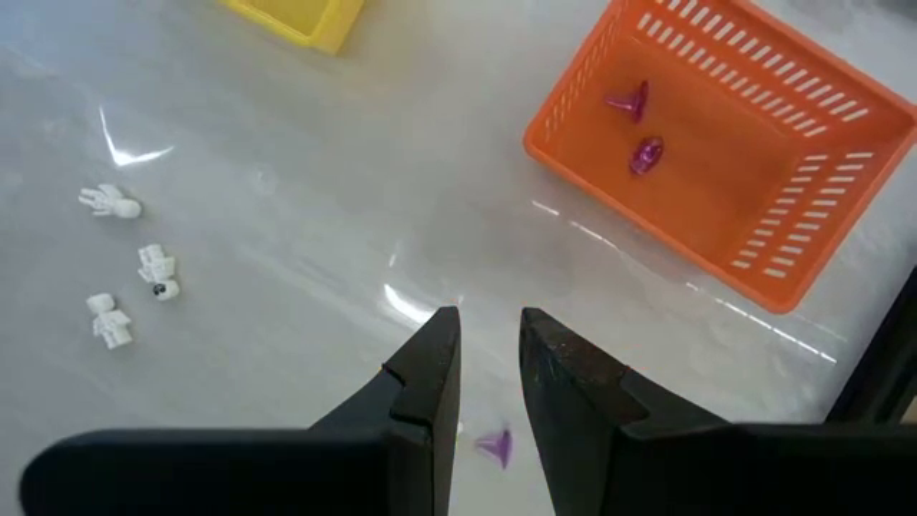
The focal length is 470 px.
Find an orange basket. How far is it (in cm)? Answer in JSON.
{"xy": [781, 273], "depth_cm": 23.3}
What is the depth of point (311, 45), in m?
0.227
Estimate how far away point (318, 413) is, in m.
0.293
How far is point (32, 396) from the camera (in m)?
0.303
